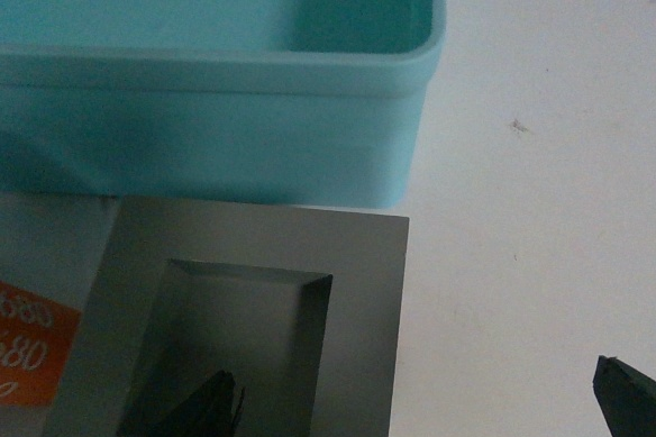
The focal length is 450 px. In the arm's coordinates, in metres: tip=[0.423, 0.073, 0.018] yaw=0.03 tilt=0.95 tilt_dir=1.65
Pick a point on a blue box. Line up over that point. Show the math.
Blue box: at (267, 101)
Where the gripper would land: (393, 389)
Offset right in the picture ≈ -0.041 m
Offset up in the picture ≈ 0.095 m
Picture right, in the arm's axes = (cos(yaw), sin(yaw)) = (cos(0.03), sin(0.03)) = (1.000, 0.030)
Picture up, in the arm's axes = (-sin(yaw), cos(yaw)) = (-0.030, 1.000)
Move = offset right × picture right + offset up × picture up = -0.041 × (1.000, 0.030) + 0.095 × (-0.030, 1.000) = (-0.044, 0.094) m
New position = tip + move = (0.423, 0.073) + (-0.044, 0.094) = (0.379, 0.167) m
Distance to move = √((-0.044)² + 0.094²) = 0.104 m
Lined up to begin with (within 0.02 m)? 0.104 ≥ 0.02, so no
